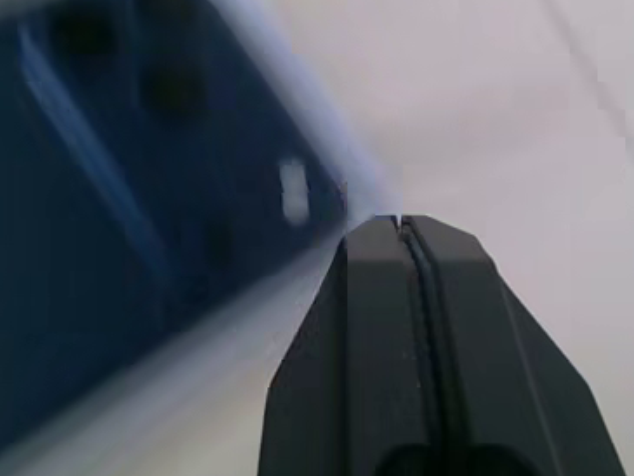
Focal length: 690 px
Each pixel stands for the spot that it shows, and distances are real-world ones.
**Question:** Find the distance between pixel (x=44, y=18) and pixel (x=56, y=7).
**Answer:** Roughly 0.004 m in a straight line.

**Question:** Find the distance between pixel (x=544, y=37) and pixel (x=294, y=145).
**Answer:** Roughly 0.108 m in a straight line.

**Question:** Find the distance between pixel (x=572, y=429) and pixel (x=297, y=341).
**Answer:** Roughly 0.028 m in a straight line.

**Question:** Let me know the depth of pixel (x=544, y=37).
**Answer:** Looks like 0.220 m.

